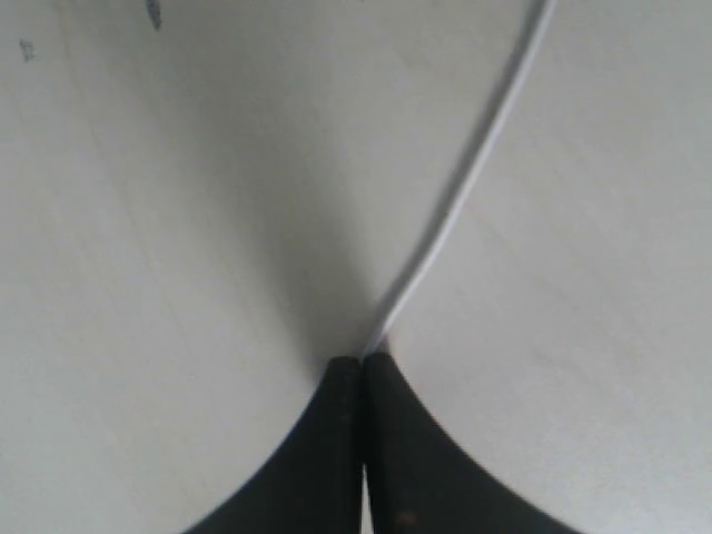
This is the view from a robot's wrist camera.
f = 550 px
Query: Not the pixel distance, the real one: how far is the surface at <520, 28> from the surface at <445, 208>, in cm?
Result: 3.5
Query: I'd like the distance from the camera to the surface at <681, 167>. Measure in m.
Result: 0.099
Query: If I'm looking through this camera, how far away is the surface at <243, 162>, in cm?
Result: 11.3
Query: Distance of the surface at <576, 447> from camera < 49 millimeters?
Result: nope
